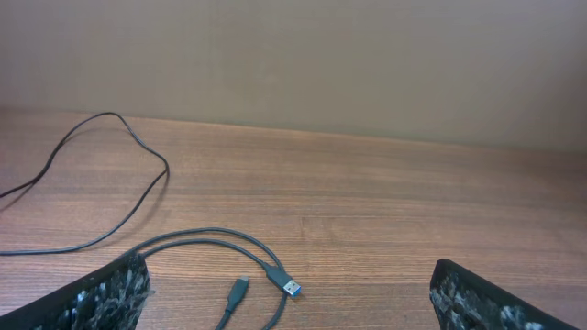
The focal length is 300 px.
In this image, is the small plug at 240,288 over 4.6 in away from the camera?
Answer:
Yep
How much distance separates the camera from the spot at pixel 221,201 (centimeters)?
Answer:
39.5 cm
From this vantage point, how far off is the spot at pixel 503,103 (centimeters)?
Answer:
65.7 cm
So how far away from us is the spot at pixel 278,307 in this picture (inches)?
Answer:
10.8 in
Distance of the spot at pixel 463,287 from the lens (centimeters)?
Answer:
7.9 cm
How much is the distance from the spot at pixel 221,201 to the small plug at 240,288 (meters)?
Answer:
0.141 m
